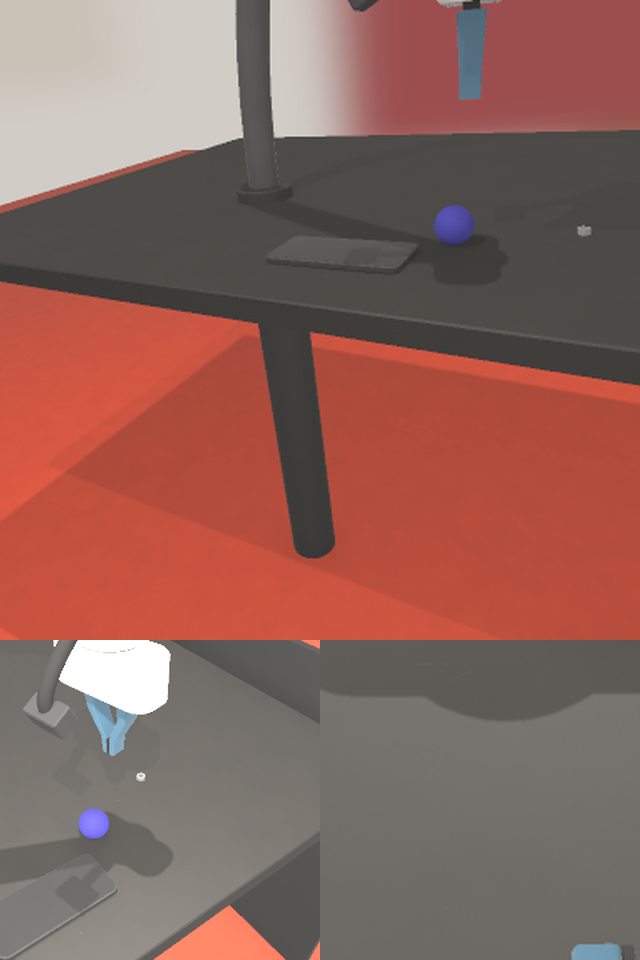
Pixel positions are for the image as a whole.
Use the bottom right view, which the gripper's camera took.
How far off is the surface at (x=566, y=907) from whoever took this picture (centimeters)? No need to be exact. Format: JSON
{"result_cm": 31}
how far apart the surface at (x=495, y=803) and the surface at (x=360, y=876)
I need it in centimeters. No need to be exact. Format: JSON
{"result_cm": 5}
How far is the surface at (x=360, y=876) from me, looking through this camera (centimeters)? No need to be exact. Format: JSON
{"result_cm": 31}
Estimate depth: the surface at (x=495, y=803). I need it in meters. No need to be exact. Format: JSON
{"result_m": 0.29}
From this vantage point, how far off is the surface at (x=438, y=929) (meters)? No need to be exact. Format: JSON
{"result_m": 0.32}
